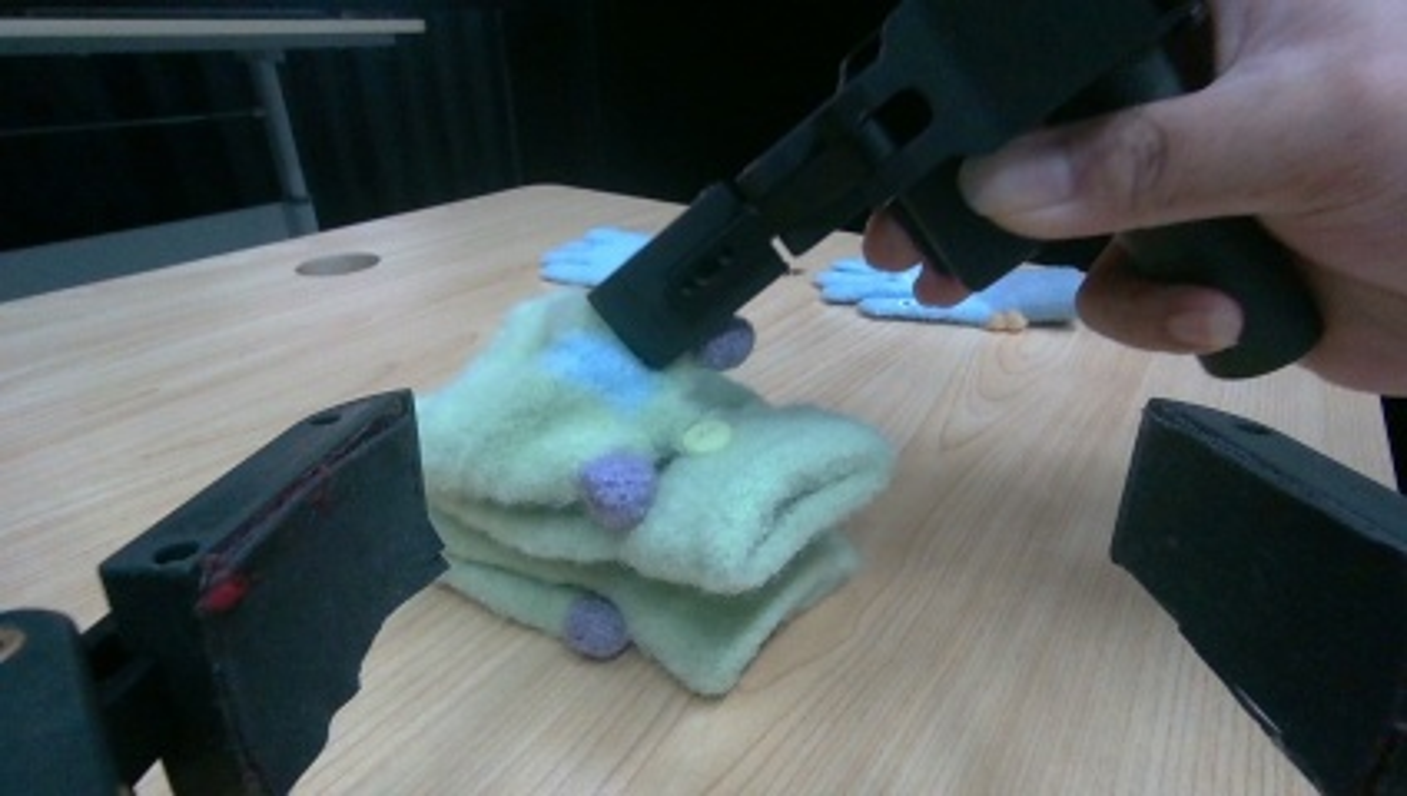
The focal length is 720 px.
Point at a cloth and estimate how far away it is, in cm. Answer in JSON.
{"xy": [632, 489], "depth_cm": 14.5}
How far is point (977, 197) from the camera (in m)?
0.138
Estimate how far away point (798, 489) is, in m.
0.155
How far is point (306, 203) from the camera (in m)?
1.594
